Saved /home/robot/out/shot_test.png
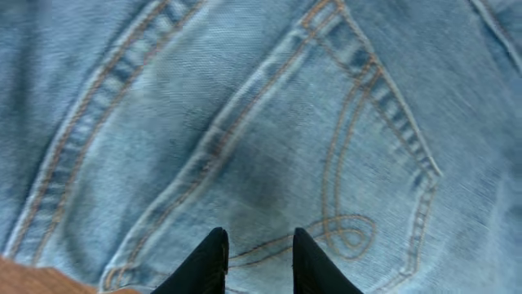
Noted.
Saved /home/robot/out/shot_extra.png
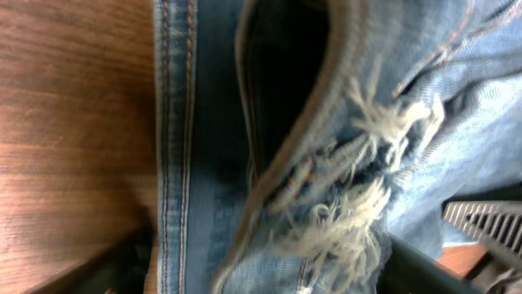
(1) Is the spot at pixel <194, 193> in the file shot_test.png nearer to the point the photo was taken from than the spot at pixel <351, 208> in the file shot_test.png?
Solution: Yes.
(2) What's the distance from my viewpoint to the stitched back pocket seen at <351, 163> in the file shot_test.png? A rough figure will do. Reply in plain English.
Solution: That's 13cm.
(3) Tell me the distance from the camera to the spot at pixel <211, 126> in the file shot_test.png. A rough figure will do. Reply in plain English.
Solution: Depth: 11cm.
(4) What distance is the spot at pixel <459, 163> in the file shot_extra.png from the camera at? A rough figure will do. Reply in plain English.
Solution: It's about 18cm away.
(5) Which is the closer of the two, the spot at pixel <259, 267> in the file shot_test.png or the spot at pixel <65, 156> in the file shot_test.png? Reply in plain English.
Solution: The spot at pixel <65, 156> in the file shot_test.png.
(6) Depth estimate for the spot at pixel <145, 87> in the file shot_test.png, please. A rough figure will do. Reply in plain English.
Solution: Looks like 10cm.
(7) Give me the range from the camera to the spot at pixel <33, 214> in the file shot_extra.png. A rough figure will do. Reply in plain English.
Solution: Close to 8cm.
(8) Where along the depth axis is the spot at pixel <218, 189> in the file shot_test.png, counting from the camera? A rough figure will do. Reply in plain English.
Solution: The depth is 11cm.
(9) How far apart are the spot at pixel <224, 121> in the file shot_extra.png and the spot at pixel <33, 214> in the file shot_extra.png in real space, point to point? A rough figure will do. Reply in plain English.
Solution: Around 6cm.
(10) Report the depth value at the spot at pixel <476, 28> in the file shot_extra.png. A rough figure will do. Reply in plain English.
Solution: 14cm, roughly.
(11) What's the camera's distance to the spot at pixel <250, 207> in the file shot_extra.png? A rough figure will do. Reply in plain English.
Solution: Looks like 10cm.
